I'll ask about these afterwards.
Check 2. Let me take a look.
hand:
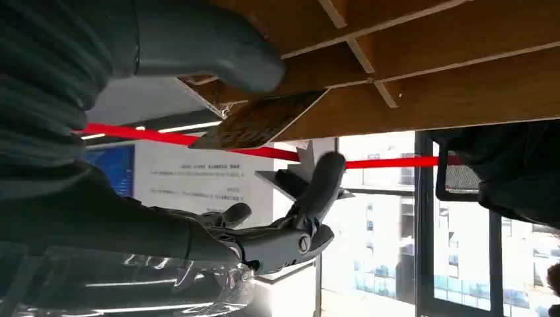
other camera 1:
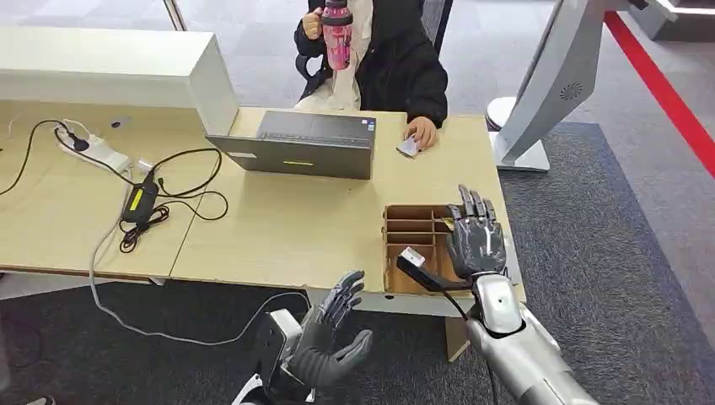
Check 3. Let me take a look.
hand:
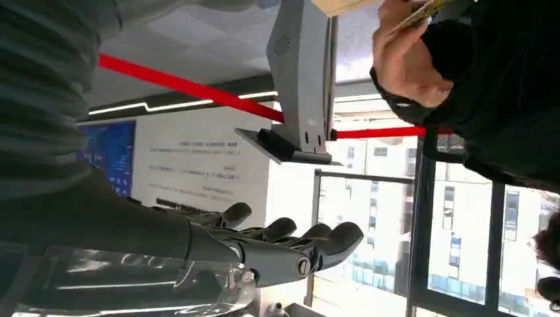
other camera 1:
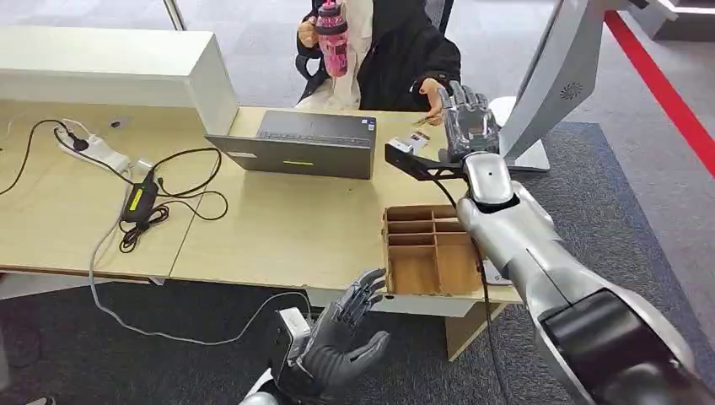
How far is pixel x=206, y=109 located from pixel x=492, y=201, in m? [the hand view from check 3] 3.47
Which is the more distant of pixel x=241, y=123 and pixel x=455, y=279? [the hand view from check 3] pixel x=241, y=123
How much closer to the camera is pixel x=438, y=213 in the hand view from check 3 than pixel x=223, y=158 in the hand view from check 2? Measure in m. 0.83
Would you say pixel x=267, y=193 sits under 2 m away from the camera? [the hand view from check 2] No.
